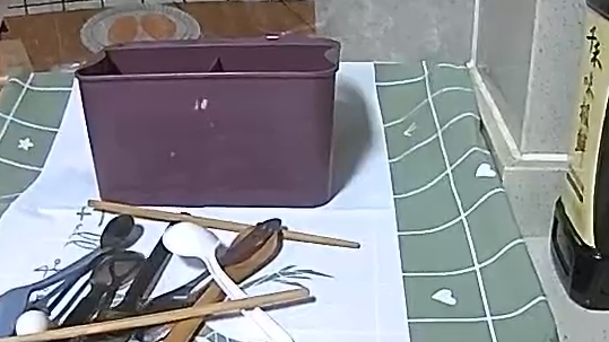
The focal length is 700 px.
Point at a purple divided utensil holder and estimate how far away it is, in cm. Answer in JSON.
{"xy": [211, 122], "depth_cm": 47.5}
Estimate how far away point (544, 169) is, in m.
0.457
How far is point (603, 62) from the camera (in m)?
0.348
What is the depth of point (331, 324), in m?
0.400
